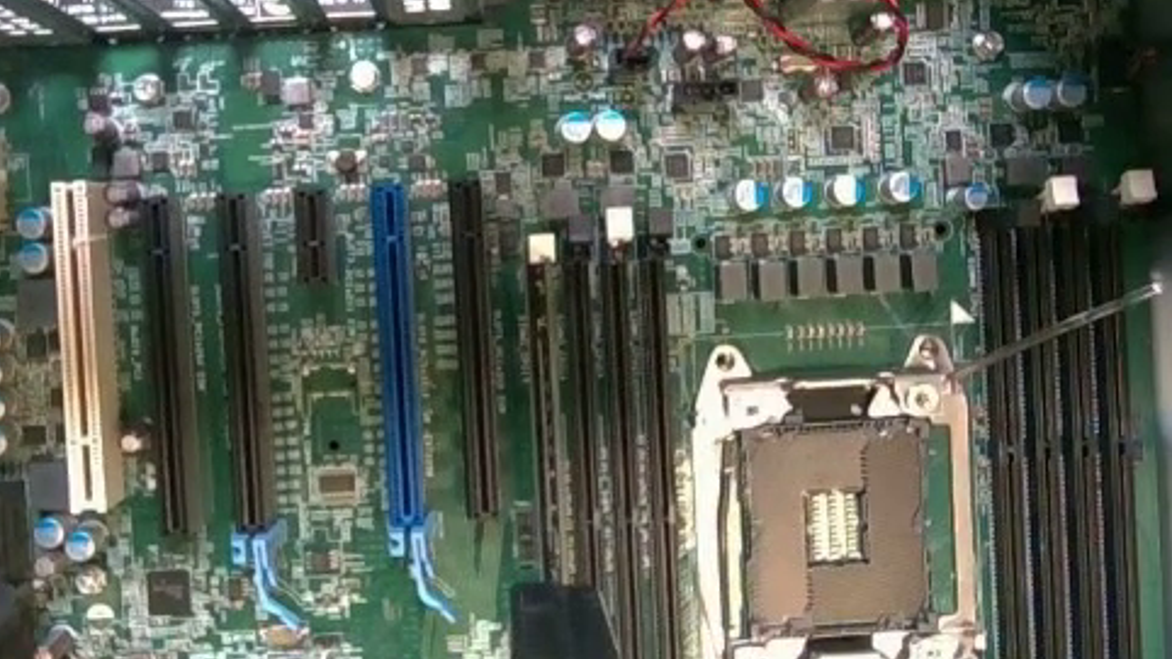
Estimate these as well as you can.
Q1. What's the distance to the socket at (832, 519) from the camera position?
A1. 260 mm

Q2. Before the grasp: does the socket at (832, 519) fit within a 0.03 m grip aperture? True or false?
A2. False

